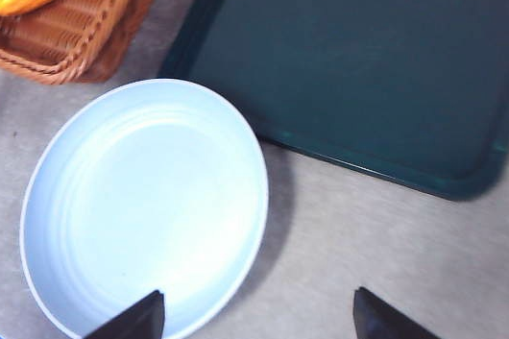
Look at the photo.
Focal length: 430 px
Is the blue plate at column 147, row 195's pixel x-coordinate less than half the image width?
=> yes
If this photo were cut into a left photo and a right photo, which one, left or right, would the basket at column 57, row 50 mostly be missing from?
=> right
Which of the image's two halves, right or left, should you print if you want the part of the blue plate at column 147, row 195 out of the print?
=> right
